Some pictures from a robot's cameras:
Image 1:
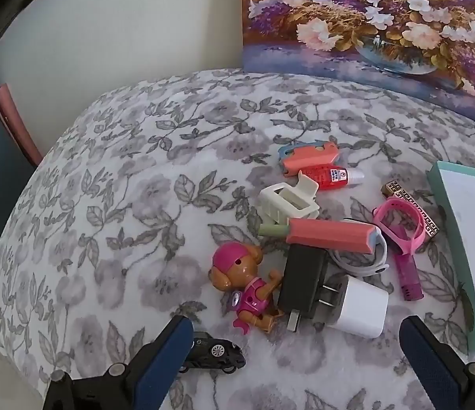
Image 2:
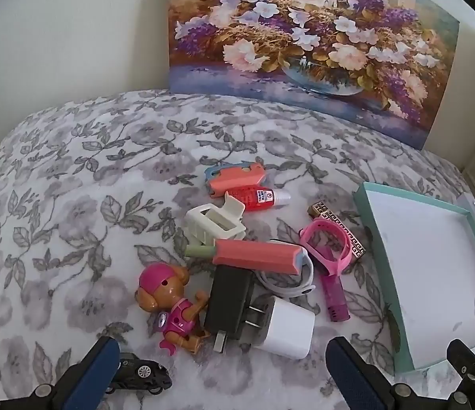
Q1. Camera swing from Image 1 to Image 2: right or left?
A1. right

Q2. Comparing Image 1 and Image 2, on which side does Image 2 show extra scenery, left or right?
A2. right

